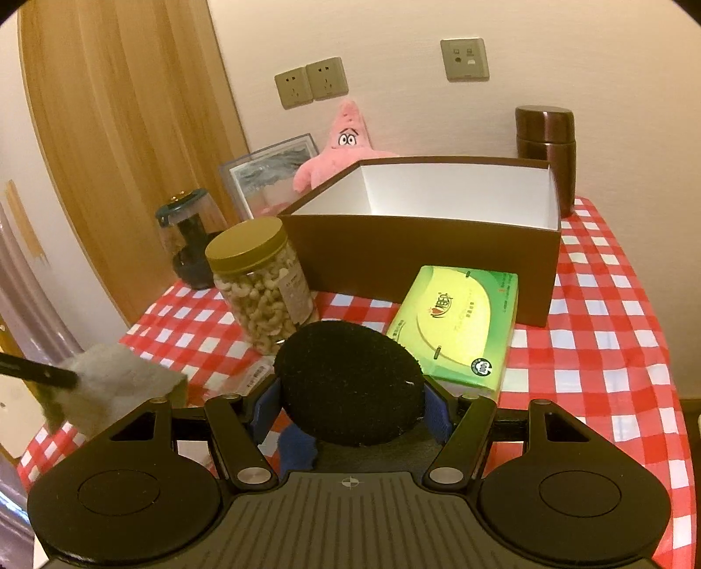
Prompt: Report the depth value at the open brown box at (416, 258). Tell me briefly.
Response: 0.347 m, roughly.

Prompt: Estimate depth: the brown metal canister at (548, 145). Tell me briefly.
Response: About 0.424 m.

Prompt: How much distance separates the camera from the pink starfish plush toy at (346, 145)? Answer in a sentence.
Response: I'd say 0.606 m.

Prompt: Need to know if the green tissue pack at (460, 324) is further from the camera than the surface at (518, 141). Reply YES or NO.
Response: NO.

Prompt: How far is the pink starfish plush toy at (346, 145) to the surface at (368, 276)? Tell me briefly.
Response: Close to 0.351 m.

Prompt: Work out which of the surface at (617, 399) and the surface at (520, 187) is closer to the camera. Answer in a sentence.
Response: The surface at (617, 399) is closer.

